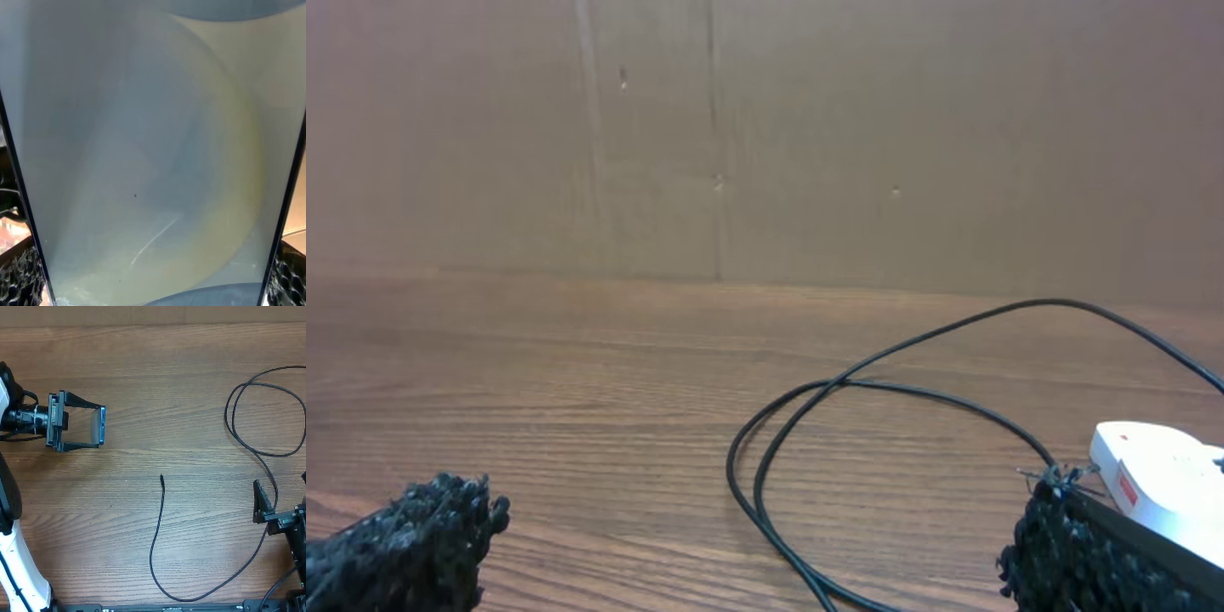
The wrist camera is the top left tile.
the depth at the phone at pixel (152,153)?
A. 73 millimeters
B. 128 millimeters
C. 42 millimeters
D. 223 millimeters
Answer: A. 73 millimeters
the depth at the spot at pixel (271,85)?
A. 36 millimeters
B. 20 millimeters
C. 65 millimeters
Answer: C. 65 millimeters
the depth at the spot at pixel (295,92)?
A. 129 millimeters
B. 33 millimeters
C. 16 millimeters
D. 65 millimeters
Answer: D. 65 millimeters
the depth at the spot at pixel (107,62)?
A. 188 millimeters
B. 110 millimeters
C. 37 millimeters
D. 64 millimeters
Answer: D. 64 millimeters
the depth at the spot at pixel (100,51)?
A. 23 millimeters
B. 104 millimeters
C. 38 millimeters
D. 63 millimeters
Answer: D. 63 millimeters
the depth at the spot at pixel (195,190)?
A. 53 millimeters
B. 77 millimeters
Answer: B. 77 millimeters
